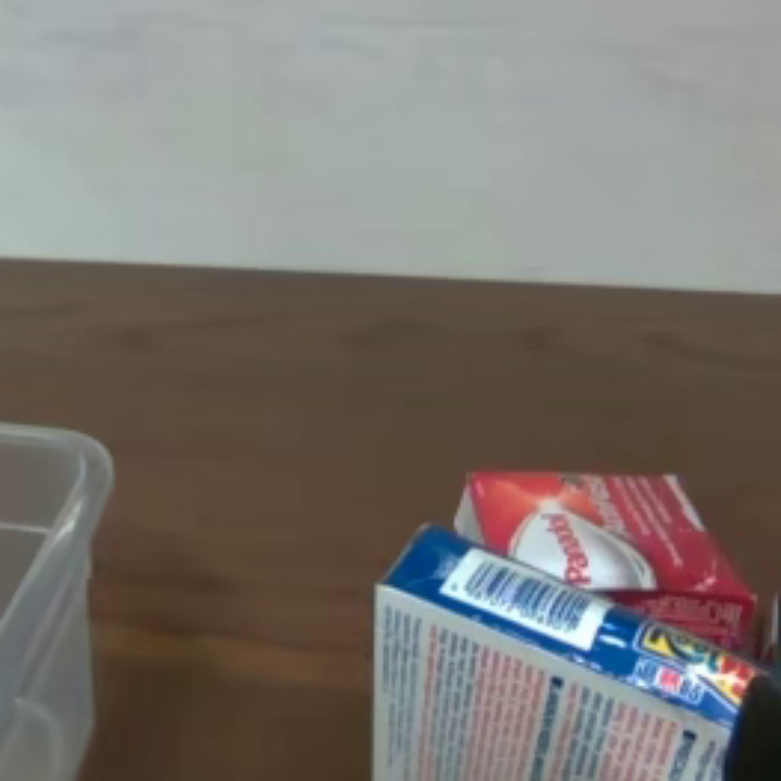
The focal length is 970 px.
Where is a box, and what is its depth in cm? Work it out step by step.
Position in the image: (604, 530)
Edge pixels: (487, 473), (742, 580)
Apparent size = √((742 - 487)² + (580 - 473)²) = 277 px
Real size ≈ 9.3 cm
Depth = focal length · real size / apparent size = 970 · 9.3 / 277 = 32.6 cm
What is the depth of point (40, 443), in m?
0.259
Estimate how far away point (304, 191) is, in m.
0.576
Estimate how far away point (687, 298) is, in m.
0.580
